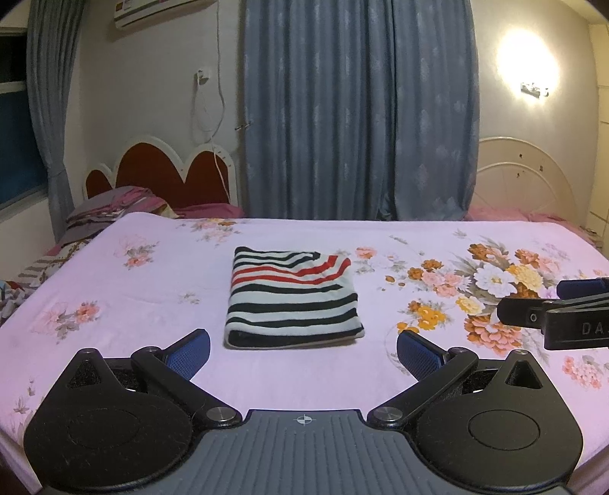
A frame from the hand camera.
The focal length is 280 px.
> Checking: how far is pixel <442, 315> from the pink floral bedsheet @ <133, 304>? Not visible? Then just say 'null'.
60 centimetres
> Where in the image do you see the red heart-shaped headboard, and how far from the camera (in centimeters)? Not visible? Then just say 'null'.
<167, 171>, 184 centimetres
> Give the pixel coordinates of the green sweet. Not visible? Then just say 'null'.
null
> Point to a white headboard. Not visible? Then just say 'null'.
<525, 178>
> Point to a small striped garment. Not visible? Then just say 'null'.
<293, 300>
